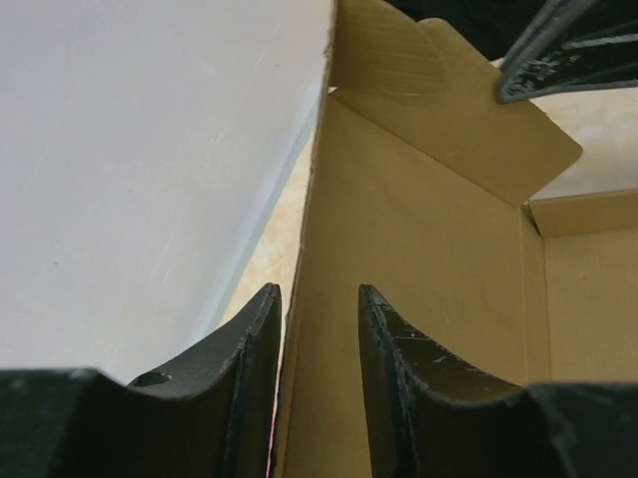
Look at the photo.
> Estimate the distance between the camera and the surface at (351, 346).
Maybe 18.7 centimeters.
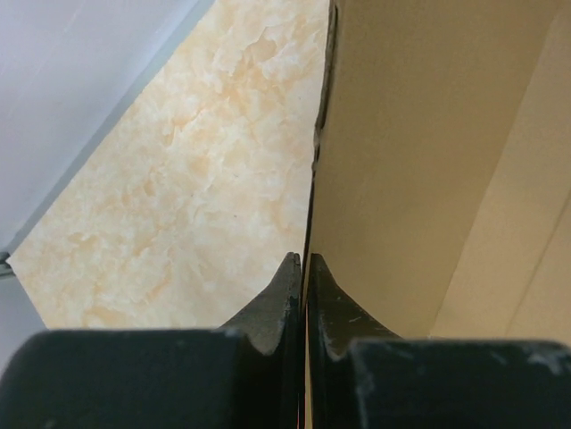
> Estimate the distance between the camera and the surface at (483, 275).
Maybe 28.6 centimeters.
